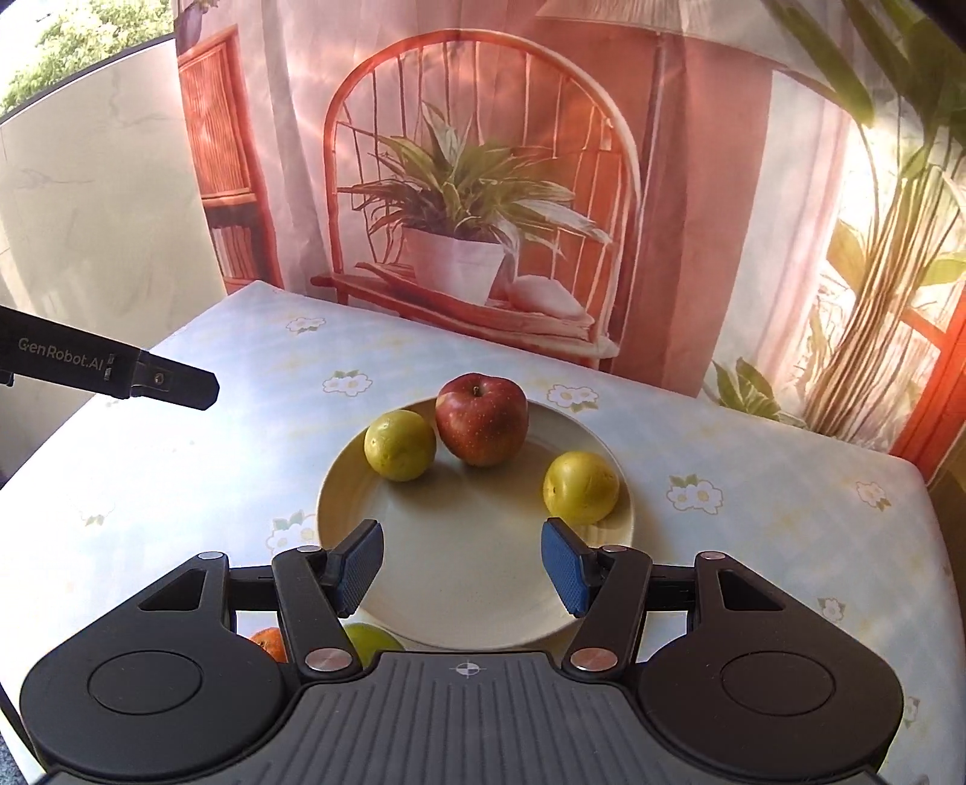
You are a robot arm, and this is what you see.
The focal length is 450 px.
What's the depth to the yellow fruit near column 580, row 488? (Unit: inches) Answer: Roughly 10.1 inches
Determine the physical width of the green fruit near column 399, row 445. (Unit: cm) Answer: Roughly 4.8 centimeters
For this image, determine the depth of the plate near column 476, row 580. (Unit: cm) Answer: Roughly 25.4 centimeters
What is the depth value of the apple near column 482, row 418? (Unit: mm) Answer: Roughly 281 millimeters
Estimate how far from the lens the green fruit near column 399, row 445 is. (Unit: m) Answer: Roughly 0.287 meters
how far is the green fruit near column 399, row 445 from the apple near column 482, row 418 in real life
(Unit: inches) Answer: Roughly 2.2 inches
